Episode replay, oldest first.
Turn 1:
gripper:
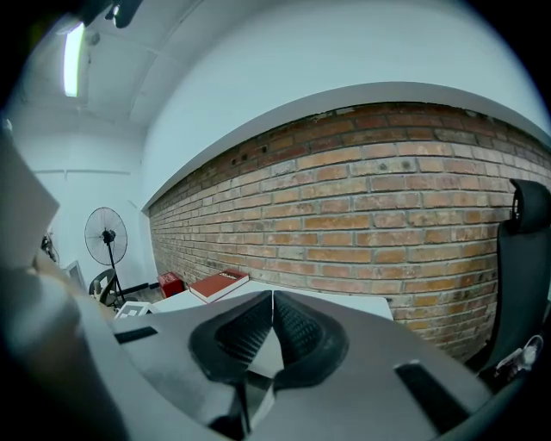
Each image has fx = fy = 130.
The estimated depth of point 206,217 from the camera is 767 mm.
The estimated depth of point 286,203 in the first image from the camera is 503 mm.
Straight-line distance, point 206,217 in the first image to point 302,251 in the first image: 631 mm.
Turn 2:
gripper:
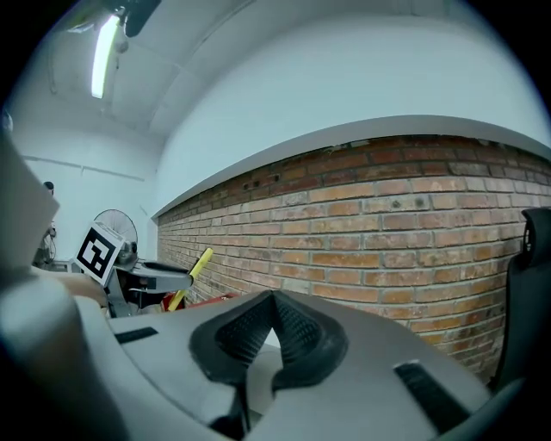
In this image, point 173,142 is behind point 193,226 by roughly 411 mm.
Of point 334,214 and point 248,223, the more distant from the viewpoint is point 248,223.
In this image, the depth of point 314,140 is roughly 381 mm.
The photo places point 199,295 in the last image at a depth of 837 mm.
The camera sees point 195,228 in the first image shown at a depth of 840 mm.
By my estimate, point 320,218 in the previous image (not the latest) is 440 mm from the camera.
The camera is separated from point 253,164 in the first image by 565 mm.
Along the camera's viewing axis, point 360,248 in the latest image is 367 mm out.
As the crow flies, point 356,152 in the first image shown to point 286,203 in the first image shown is 314 mm.
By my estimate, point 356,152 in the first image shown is 361 mm from the camera.
